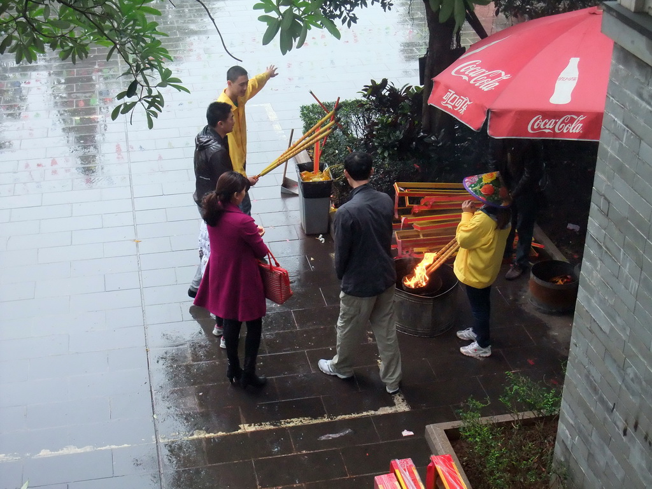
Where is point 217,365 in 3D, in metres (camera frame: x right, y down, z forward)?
(-0.97, 1.08, 6.31)

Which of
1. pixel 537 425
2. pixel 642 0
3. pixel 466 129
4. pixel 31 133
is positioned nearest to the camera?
pixel 642 0

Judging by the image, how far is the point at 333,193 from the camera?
8.76 meters

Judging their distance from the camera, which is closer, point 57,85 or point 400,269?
point 400,269

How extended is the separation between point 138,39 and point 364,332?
11.1ft

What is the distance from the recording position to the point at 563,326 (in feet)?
22.1

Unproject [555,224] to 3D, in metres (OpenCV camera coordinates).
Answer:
(2.72, -0.24, 8.37)

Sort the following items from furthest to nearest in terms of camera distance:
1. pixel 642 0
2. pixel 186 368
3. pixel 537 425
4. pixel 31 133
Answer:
1. pixel 31 133
2. pixel 186 368
3. pixel 537 425
4. pixel 642 0

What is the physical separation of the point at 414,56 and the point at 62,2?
34.7 feet

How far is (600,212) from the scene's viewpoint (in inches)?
142

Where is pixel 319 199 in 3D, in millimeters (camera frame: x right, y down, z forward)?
(-68, -508, 7984)

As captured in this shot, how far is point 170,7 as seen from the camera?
16.8 metres

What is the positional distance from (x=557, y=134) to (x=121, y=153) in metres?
6.79

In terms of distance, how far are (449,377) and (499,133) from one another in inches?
83.8

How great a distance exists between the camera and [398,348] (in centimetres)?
577

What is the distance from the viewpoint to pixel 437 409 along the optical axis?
581cm

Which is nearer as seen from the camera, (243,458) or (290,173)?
(243,458)

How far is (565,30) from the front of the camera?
20.4 feet

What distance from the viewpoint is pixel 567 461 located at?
4.27 metres

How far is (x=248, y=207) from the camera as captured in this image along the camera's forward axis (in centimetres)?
720

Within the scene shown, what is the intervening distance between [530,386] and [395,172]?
142 inches

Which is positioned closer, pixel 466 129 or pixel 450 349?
pixel 450 349

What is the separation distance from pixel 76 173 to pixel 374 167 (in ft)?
13.7
